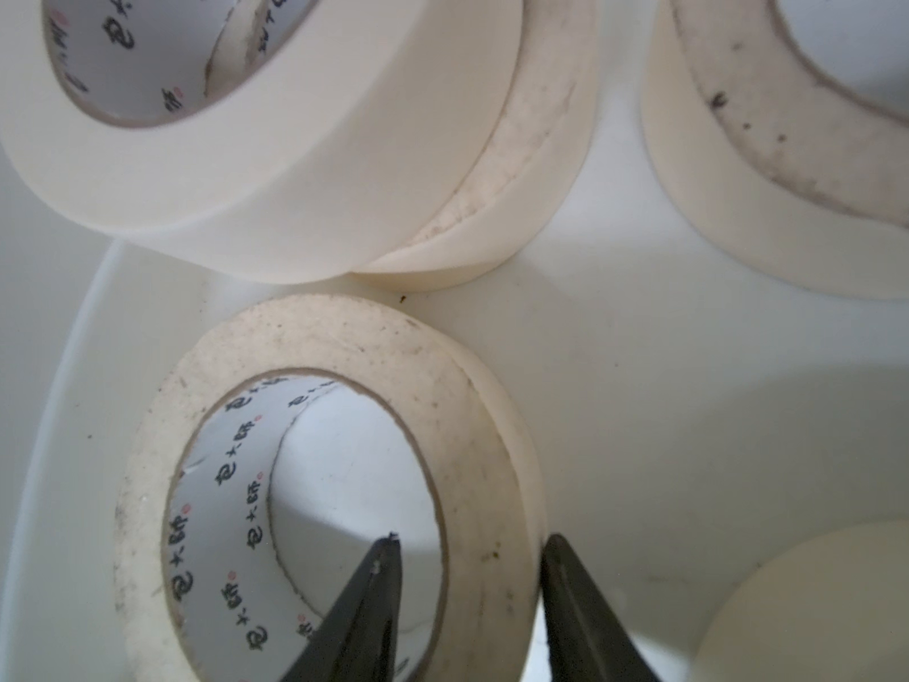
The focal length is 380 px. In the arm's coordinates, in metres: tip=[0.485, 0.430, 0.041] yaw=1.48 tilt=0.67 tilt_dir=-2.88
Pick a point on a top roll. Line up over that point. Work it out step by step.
Top roll: pixel (278, 186)
Spot straight below the gripper: (469, 559)
Offset right in the picture ≈ -0.017 m
Offset up in the picture ≈ 0.067 m
Picture right, in the arm's axes = (cos(yaw), sin(yaw)) = (cos(1.48), sin(1.48)) = (0.091, 0.996)
Picture up, in the arm's axes = (-sin(yaw), cos(yaw)) = (-0.996, 0.091)
Move = offset right × picture right + offset up × picture up = -0.017 × (0.091, 0.996) + 0.067 × (-0.996, 0.091) = (-0.068, -0.011) m
New position = tip + move = (0.485, 0.430) + (-0.068, -0.011) = (0.417, 0.419) m
Distance to move = √((-0.068)² + (-0.011)²) = 0.069 m
Already lined up (within 0.02 m)? 0.069 ≥ 0.02, so no
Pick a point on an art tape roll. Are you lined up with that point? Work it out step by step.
Art tape roll: pixel (850, 197)
Spot straight below the gripper: (469, 559)
Offset right in the picture ≈ 0.076 m
Offset up in the picture ≈ 0.070 m
Picture right, in the arm's axes = (cos(yaw), sin(yaw)) = (cos(1.48), sin(1.48)) = (0.091, 0.996)
Picture up, in the arm's axes = (-sin(yaw), cos(yaw)) = (-0.996, 0.091)
Move = offset right × picture right + offset up × picture up = 0.076 × (0.091, 0.996) + 0.070 × (-0.996, 0.091) = (-0.063, 0.082) m
New position = tip + move = (0.485, 0.430) + (-0.063, 0.082) = (0.422, 0.512) m
Distance to move = √((-0.063)² + 0.082²) = 0.103 m
Lined up (within 0.02 m)? 0.103 ≥ 0.02, so no
